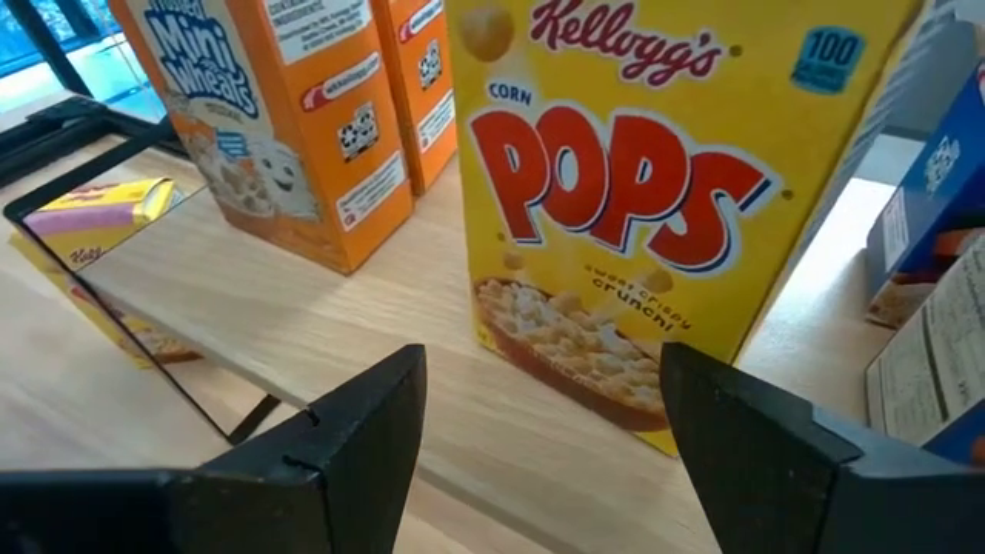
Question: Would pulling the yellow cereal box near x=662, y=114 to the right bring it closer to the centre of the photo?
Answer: No

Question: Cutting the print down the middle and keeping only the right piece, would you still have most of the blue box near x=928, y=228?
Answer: Yes

